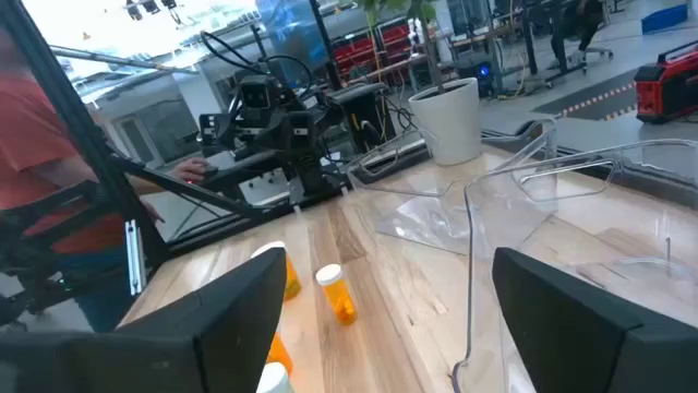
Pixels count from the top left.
Input: When a scanner sweeps this picture from top to bottom, does it reach the cap located at (275, 377) later than the yellow bottle located at (328, 276)?
Output: yes
Input: With scissors working down from the picture's top, which of the yellow bottle located at (328, 276) or the cap located at (275, 377) do they reach first?
Output: the yellow bottle
